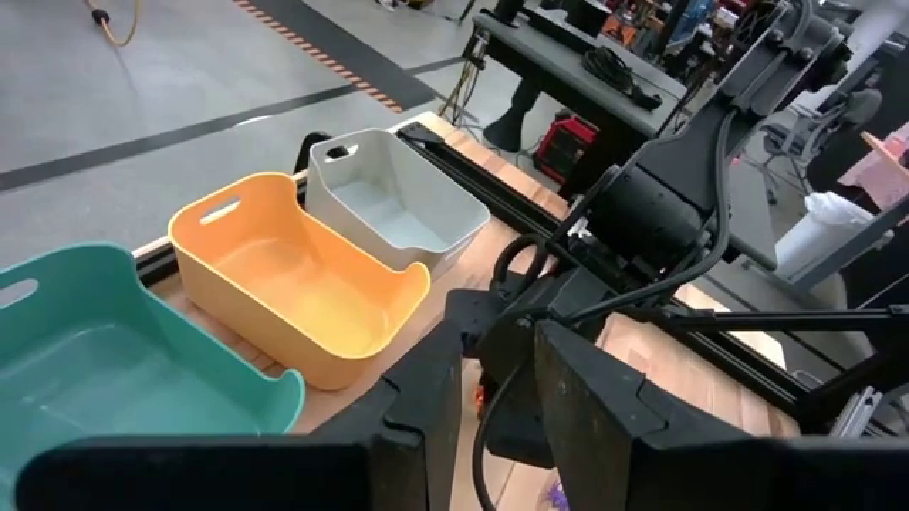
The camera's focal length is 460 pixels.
Input: fingertips to the teal bin at (115,369), forward component along the approach axis only?
A: 13.7 in B: 7.7 in
Output: B: 7.7 in
Input: sideways offset the teal bin at (115,369) vs gripper
A: right by 10.6 in B: left by 10.6 in
Output: B: left by 10.6 in
Input: Which vertical adjustment, up or down in the camera picture, aims the jaws straight at the teal bin at (115,369)?
A: down B: up
Output: A: down
